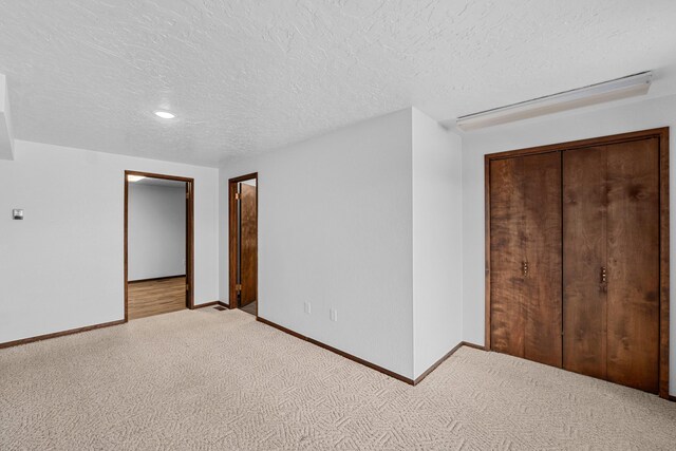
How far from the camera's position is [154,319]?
14.3 ft

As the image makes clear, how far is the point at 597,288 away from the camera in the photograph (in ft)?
8.66

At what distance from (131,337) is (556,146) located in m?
4.98

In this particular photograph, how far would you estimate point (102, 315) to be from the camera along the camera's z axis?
4.03 m

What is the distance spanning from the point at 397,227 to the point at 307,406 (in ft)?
5.09

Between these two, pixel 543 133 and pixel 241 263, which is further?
pixel 241 263

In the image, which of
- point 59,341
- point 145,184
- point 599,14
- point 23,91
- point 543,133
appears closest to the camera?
point 599,14

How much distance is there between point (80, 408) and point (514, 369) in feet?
11.6

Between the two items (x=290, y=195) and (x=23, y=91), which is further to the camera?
(x=290, y=195)

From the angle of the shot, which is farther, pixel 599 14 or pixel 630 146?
pixel 630 146

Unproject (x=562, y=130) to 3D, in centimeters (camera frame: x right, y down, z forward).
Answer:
(203, -86, 277)

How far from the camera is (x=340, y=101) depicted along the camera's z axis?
8.11ft

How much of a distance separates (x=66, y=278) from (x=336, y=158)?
361 centimetres

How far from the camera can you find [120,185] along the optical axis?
4.20 meters

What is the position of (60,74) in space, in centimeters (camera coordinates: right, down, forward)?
(-178, -97, 197)

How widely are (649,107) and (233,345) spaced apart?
4329mm

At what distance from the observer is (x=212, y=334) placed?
12.2 feet

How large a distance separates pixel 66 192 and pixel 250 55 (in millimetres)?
3490

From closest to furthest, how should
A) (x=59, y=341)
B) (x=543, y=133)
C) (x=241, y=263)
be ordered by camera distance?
(x=543, y=133) < (x=59, y=341) < (x=241, y=263)

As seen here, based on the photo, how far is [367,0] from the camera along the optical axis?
1389 millimetres

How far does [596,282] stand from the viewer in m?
2.64

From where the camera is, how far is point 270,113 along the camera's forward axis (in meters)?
2.73

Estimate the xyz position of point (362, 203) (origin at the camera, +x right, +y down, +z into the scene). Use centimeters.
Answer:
(24, -21, 291)
